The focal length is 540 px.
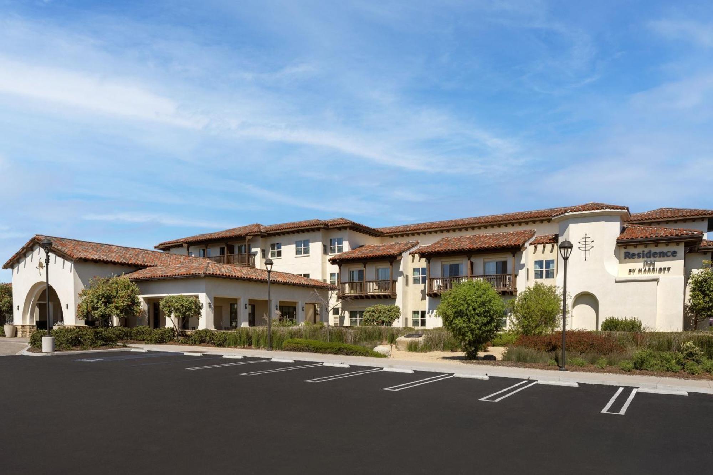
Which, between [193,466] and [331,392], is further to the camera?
[331,392]

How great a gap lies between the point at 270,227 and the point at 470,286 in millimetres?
28991

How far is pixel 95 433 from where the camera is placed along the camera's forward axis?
9.34m

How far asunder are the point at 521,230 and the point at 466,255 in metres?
4.84

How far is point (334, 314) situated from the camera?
46250mm

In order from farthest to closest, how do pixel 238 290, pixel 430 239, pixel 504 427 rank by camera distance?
1. pixel 430 239
2. pixel 238 290
3. pixel 504 427

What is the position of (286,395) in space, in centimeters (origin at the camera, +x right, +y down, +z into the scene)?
(-175, 396, 1348)

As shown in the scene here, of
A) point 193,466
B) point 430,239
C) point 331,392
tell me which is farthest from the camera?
point 430,239

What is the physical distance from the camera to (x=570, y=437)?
30.5 feet

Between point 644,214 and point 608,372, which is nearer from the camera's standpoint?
point 608,372

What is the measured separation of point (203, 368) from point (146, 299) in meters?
19.9

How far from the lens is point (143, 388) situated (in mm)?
14508

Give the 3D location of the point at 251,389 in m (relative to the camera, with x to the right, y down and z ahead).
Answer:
(-2.81, 4.09, 14.48)

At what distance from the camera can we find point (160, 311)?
4034cm

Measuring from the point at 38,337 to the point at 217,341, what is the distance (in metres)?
9.01

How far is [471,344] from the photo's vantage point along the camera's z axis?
75.8 ft

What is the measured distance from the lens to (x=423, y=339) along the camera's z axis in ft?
92.0

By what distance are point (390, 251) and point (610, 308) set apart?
1623 centimetres

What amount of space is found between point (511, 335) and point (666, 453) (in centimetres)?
2180

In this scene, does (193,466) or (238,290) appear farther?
(238,290)

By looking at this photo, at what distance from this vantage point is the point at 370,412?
37.2 ft

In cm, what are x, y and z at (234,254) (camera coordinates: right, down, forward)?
(-1152, 161, 5075)

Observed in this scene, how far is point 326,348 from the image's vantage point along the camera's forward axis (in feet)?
83.4
